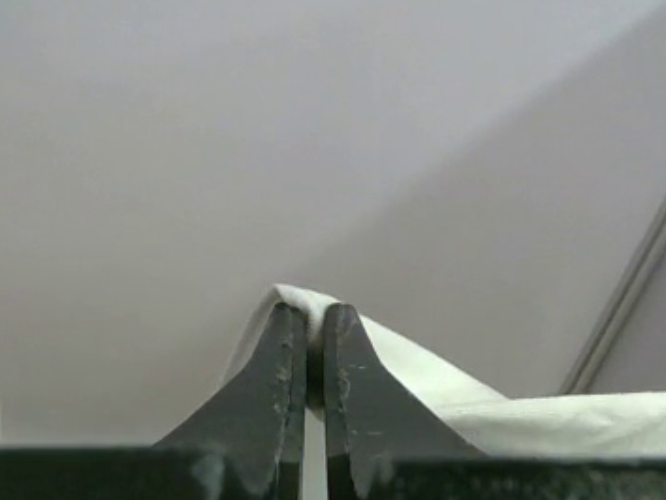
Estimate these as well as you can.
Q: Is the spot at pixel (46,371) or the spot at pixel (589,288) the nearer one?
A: the spot at pixel (46,371)
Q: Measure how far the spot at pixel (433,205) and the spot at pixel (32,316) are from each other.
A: 46.6 centimetres
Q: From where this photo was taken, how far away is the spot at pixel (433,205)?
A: 87.4 centimetres
